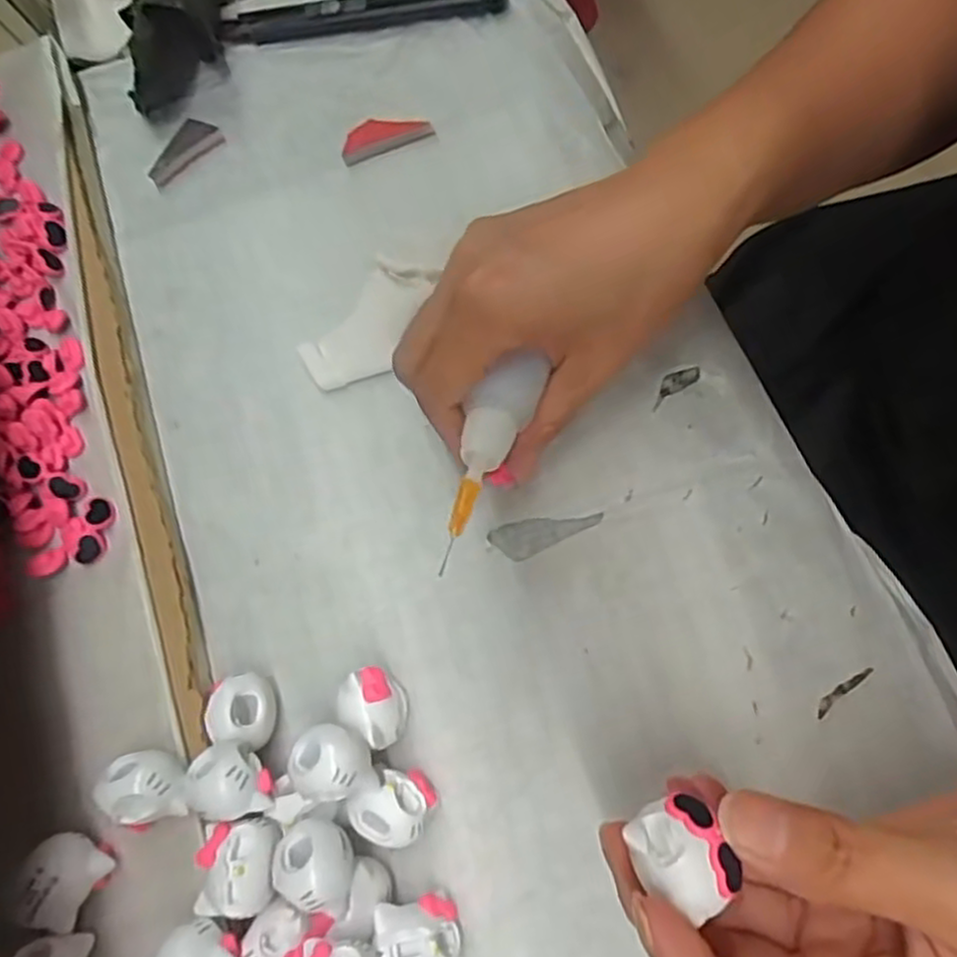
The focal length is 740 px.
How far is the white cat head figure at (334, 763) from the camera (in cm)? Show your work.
Endpoints: (286, 764), (372, 764)
Actual span ≈ 2.5 cm
Apparent span = 372 − 286 = 86 px
Distance = focal length × actual span ÷ apparent span = 740 × 2.5 ÷ 86 = 21.5 cm
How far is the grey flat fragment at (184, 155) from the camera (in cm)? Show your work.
Endpoints: (149, 178), (216, 127)
Actual span ≈ 3.7 cm
Apparent span = √((216 − 149)² + (178 − 127)²) = 84 px
Distance = focal length × actual span ÷ apparent span = 740 × 3.7 ÷ 84 = 32.6 cm
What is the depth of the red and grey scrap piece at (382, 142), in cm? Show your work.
Endpoints: (341, 157), (430, 123)
Actual span ≈ 4.0 cm
Apparent span = √((430 − 341)² + (157 − 123)²) = 95 px
Distance = focal length × actual span ÷ apparent span = 740 × 4.0 ÷ 95 = 31.2 cm
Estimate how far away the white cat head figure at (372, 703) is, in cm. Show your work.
Endpoints: (345, 679), (404, 732)
Actual span ≈ 2.5 cm
Apparent span = √((404 − 345)² + (732 − 679)²) = 79 px
Distance = focal length × actual span ÷ apparent span = 740 × 2.5 ÷ 79 = 23.4 cm
